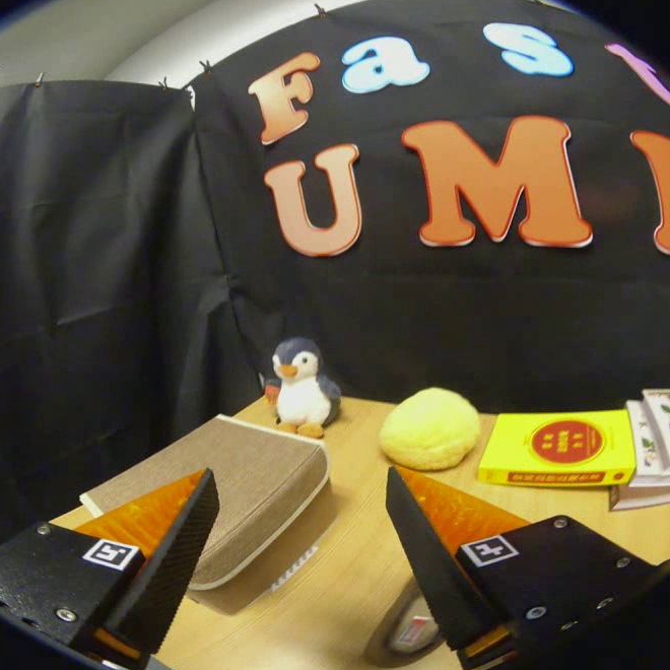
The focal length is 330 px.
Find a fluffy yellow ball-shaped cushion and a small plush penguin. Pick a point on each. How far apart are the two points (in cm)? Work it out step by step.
Fluffy yellow ball-shaped cushion: at (428, 428), depth ≈ 48.9 cm
Small plush penguin: at (305, 387), depth ≈ 68.2 cm
Gap across the image ≈ 20.4 cm
Depth gap = 68.2 − 48.9 = 19.3 cm
Total distance = √(gap across the image² + depth gap²) = √(20.4² + 19.3²) = 28.1 cm
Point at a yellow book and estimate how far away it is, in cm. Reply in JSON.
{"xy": [558, 448], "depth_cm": 38.8}
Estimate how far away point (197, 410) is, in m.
1.07
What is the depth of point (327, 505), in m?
0.41
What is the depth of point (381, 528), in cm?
40.1
